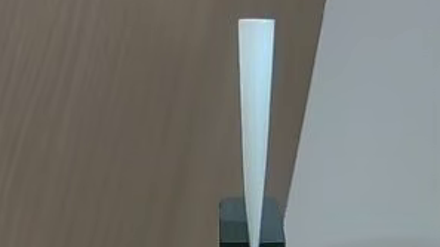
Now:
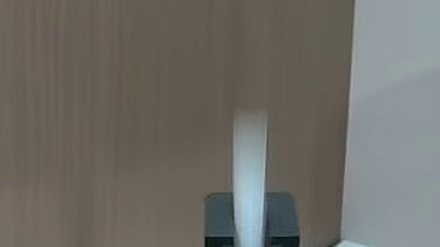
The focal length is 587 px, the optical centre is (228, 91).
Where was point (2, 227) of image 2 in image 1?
out of view
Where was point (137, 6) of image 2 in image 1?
[94, 135]
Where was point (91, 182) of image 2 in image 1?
out of view
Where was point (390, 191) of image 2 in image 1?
out of view
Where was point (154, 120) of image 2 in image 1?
out of view
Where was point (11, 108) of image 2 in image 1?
out of view
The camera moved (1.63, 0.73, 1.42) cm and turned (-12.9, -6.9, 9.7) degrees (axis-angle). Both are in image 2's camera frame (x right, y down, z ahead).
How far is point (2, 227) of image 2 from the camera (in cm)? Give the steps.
Same point in image 1: out of view, so can't triangulate
Depth ~ 31.5 cm
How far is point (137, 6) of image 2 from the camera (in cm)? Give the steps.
Same point in image 1: (94, 135)
Lens distortion: small
With the camera's turn undone = (94, 135) rotated by (12.9, 6.9, -9.7) degrees = (164, 19)
Disparity in x = 164 - 137 = 27 px
Pixels from centre = 164 - 228 = -64 px
Depth = (focal length * move right - pixels from centre * move ahead) / disparity = (587 * 1.63 - (-64) * 1.42) / 27 = (956.81 - (-90.88)) / 27 = 1047.69 / 27 = 38.8 cm
